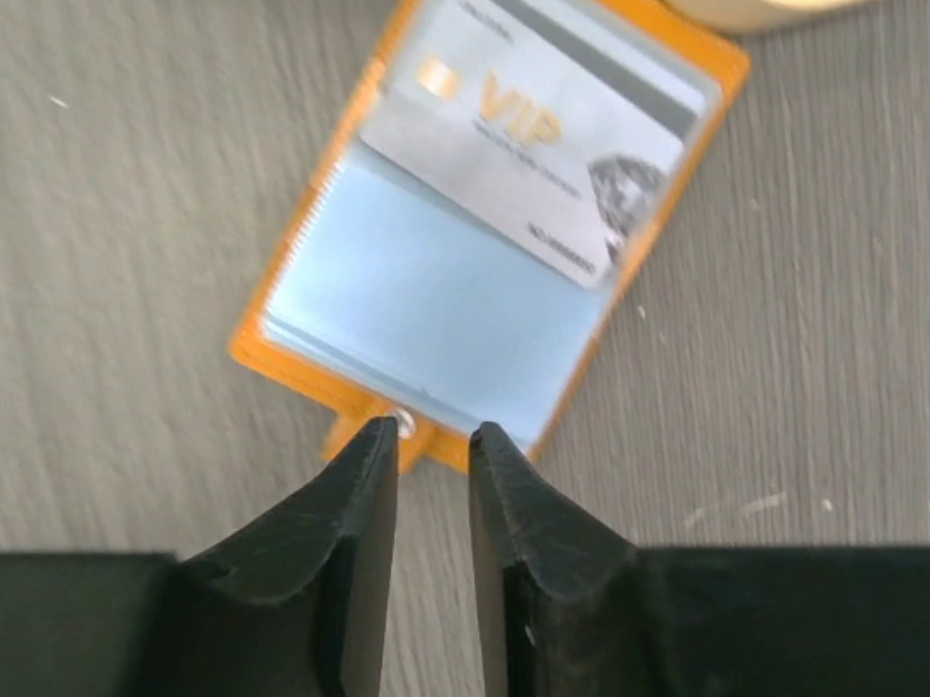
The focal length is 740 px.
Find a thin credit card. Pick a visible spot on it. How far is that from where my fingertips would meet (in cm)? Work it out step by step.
Where the fingertips would meet: at (428, 436), depth ≈ 14.9 cm
Thin credit card: at (495, 118), depth ≈ 21.6 cm
Ahead = object depth - fingertip depth = 21.6 - 14.9 = 6.7 cm
Right of the fingertips ≈ 1.8 cm
Down from the fingertips ≈ -8.5 cm
Total distance = √(ahead² + right² + down²) = √(6.7² + 1.8² + (-8.5)²) = 11.0 cm
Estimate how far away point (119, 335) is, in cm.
22.5
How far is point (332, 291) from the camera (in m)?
0.22
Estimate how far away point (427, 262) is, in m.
0.22
